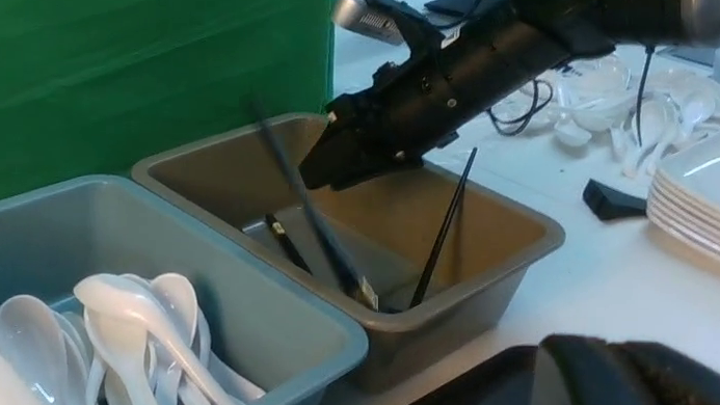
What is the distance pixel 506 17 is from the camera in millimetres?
651

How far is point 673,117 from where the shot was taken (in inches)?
47.16

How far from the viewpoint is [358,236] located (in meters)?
0.887

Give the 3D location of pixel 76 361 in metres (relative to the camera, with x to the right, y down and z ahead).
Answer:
(-0.183, 0.104, 0.599)

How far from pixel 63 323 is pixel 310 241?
0.978 feet

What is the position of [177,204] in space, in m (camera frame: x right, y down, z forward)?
(-0.144, 0.002, 0.731)

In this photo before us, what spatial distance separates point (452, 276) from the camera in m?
0.826

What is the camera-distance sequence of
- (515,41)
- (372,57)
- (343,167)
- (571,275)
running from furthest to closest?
(372,57) → (571,275) → (343,167) → (515,41)

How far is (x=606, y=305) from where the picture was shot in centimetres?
83.9

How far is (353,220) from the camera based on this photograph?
89.5cm

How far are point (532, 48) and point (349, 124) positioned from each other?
160mm

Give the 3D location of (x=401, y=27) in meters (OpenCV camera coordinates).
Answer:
(0.031, -0.131, 0.703)

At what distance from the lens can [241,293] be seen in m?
0.671

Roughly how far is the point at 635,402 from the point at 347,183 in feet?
2.233

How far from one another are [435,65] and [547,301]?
0.257 meters

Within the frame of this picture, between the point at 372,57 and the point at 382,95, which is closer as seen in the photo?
the point at 382,95

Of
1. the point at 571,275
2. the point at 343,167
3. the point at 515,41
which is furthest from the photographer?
the point at 571,275

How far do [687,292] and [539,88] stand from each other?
47.9cm

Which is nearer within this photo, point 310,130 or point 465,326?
point 465,326

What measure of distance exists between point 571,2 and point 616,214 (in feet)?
1.371

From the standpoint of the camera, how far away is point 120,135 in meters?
0.774

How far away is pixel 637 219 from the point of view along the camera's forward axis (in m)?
0.986

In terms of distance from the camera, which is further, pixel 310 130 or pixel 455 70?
pixel 310 130
